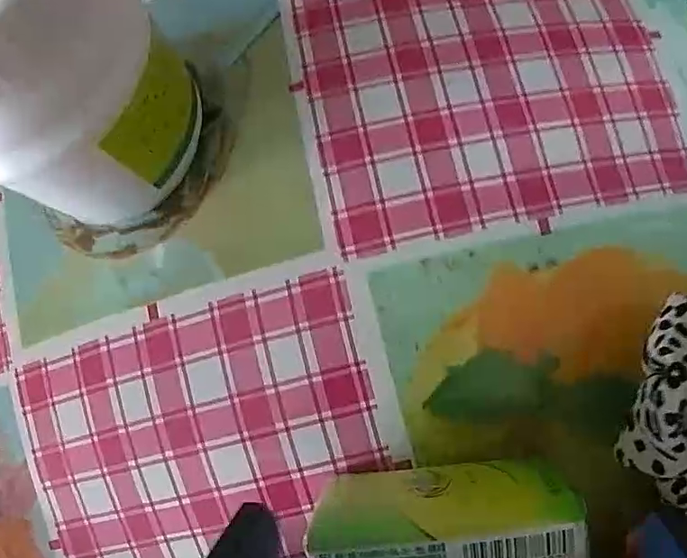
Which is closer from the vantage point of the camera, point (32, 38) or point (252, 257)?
point (32, 38)

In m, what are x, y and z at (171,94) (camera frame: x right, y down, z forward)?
(-0.047, -0.050, 0.139)

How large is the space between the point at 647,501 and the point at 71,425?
19.0cm

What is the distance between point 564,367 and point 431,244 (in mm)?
54

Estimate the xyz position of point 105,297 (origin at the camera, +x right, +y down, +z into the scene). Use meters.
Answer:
(-0.078, 0.004, 0.170)

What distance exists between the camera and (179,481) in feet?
0.52

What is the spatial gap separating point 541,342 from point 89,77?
139mm

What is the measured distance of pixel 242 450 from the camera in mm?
159

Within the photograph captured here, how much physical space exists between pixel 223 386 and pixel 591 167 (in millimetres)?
133

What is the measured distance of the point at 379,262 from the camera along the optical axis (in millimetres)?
162

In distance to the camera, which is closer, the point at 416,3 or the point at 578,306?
the point at 578,306

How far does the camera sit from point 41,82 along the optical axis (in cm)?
9.5

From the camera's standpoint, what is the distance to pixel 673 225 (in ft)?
0.51

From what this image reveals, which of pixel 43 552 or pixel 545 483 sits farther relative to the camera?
pixel 43 552

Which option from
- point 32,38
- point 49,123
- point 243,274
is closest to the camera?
point 32,38

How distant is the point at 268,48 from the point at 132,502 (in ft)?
0.51

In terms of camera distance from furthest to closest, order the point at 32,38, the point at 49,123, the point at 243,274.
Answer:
the point at 243,274 > the point at 49,123 > the point at 32,38

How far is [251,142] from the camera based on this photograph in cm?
17.2

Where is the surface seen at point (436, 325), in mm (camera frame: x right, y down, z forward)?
(27, 14, 158)

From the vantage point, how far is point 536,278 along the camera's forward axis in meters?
0.16

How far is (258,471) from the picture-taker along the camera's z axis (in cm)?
15.8

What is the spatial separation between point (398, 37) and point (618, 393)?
5.32 inches

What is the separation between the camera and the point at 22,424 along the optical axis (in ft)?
0.55
